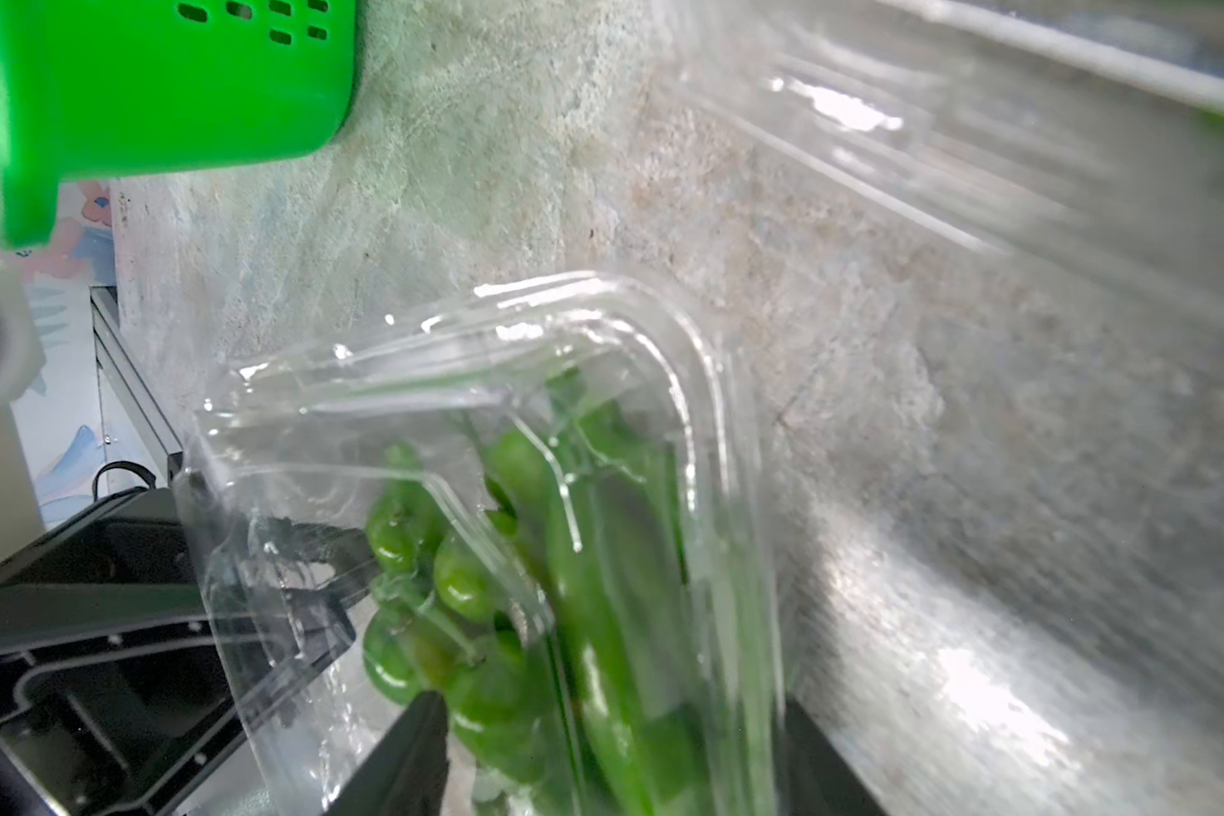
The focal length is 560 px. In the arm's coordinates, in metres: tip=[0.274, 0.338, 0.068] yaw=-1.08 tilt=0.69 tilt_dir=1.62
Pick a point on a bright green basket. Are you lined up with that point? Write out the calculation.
Bright green basket: pixel (104, 41)
Spot straight below the gripper: (755, 585)
Error right in the image ≈ -0.134 m
Error up in the image ≈ 0.122 m
Image right, in the arm's axes = (cos(yaw), sin(yaw)) = (cos(-1.08), sin(-1.08)) = (0.471, -0.882)
Image up, in the arm's axes = (-sin(yaw), cos(yaw)) = (0.882, 0.471)
Move = error right × image right + error up × image up = -0.134 × (0.471, -0.882) + 0.122 × (0.882, 0.471) = (0.044, 0.176) m
Goal = tip + move = (0.274, 0.338) + (0.044, 0.176) = (0.318, 0.514) m
Length of the move = √(0.044² + 0.176²) = 0.181 m
Lined up (within 0.02 m)? 0.181 ≥ 0.02, so no
